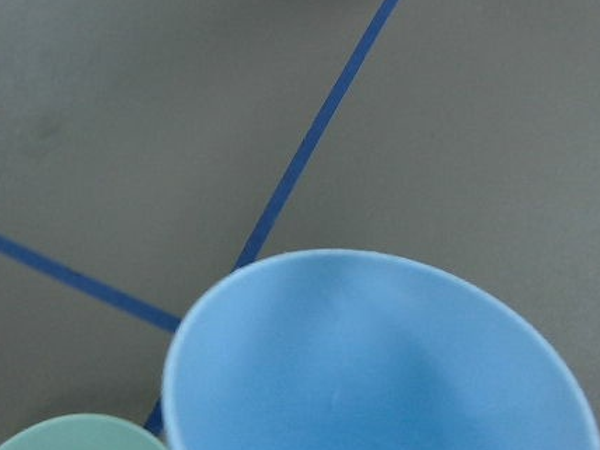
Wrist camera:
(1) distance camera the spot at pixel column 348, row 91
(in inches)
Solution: 18.1 in.
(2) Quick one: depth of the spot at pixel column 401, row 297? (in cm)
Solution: 15.6 cm.
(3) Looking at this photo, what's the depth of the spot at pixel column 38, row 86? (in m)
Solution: 0.479 m.
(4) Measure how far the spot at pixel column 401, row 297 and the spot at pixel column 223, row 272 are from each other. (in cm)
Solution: 24.5 cm.
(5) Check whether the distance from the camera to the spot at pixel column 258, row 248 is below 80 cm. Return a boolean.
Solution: True
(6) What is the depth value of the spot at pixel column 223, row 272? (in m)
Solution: 0.390 m.
